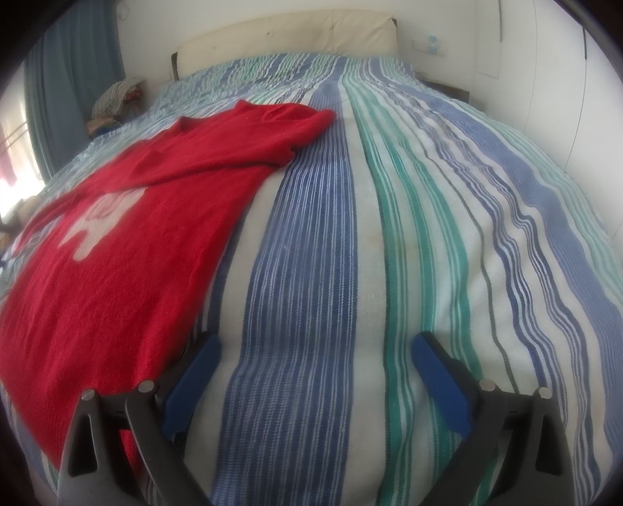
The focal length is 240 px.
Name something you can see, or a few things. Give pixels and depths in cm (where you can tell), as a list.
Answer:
- cream headboard (288, 35)
- small red knit sweater (129, 217): 14.6 cm
- striped bedspread (350, 233): 11.4 cm

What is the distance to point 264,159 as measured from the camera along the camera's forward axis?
0.166 meters

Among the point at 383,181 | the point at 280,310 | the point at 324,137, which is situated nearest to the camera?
the point at 280,310

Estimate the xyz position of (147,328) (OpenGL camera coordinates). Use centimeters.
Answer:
(-7.5, -2.7, -8.6)

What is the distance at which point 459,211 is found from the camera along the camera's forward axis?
0.123 m

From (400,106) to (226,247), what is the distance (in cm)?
33.6

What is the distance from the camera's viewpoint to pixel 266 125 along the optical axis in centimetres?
23.4

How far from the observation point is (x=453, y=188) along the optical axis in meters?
0.139

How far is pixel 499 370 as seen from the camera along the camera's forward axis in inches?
2.66

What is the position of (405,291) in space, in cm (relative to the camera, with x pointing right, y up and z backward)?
(3.7, -1.0, -9.3)

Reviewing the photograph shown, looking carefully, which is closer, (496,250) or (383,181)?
(496,250)

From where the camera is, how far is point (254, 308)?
91 mm

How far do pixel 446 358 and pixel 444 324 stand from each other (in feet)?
0.068

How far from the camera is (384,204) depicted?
0.128m

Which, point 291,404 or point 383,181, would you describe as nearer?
point 291,404

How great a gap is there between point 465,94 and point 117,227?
173.6cm

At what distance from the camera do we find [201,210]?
13.4cm

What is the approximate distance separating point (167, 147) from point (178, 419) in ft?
1.110
